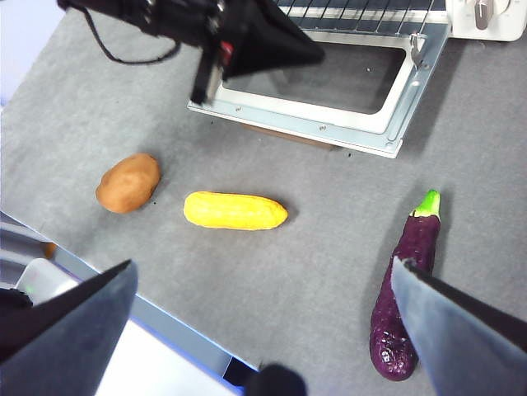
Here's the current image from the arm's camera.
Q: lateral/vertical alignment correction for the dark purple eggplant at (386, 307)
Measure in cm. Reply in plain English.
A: I'd say 10.3 centimetres to the right and 13.7 centimetres down.
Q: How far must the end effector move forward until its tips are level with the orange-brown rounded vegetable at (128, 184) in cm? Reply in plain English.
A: 35.2 centimetres from the fingertips.
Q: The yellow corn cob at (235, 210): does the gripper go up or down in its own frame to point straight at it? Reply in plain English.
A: In the gripper's own frame, pointing straight at the yellow corn cob at (235, 210) requires the gripper to move down.
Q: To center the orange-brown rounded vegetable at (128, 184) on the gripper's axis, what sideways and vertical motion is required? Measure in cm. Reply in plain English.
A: The alignment correction needed for the orange-brown rounded vegetable at (128, 184) in the gripper's own frame is 18.8 centimetres to the left and 9.1 centimetres down.
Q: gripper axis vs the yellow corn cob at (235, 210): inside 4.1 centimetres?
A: No
